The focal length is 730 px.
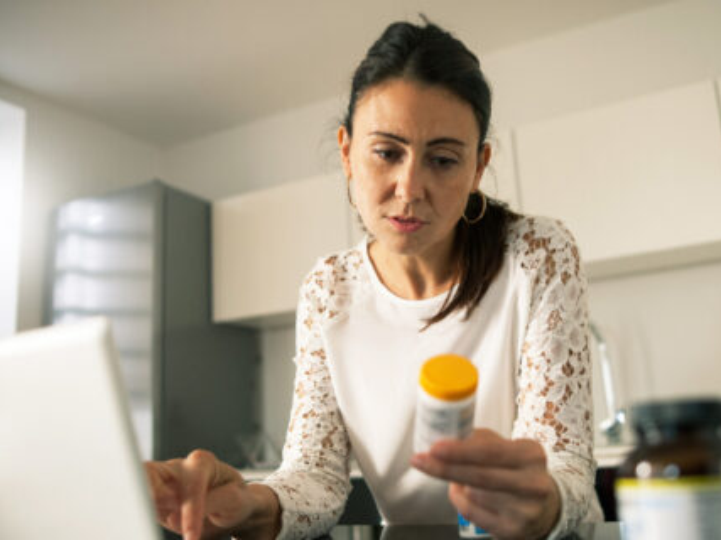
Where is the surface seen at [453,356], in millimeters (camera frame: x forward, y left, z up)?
(547, -70, -66)

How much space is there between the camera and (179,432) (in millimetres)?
2966

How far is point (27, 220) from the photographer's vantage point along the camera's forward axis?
3.31 m

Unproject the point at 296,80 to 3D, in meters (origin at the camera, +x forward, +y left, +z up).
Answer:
(3.38, 0.29, 0.88)

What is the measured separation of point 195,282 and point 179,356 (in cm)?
35

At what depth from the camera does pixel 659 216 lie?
2.35m

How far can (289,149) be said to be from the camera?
3.69 metres

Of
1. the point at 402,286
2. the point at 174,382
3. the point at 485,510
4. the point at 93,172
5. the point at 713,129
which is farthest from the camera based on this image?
the point at 93,172

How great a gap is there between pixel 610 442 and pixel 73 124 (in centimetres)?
284

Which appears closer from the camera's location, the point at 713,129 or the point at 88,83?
the point at 713,129

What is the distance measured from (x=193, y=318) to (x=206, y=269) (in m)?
0.26

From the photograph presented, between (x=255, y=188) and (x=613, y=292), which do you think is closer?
(x=613, y=292)

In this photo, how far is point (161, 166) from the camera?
411cm

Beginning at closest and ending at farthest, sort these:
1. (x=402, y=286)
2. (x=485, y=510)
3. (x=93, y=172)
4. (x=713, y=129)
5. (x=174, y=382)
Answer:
(x=485, y=510), (x=402, y=286), (x=713, y=129), (x=174, y=382), (x=93, y=172)

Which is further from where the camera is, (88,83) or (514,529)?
(88,83)

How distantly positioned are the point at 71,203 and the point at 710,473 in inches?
129

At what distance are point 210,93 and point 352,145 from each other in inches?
101

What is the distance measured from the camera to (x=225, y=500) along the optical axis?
78 cm

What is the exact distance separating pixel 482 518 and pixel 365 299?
1.98ft

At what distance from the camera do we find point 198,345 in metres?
3.16

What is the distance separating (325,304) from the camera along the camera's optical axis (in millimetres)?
1214

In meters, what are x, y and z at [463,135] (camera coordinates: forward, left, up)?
(1.02, -0.14, 0.19)

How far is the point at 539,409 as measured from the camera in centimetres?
91
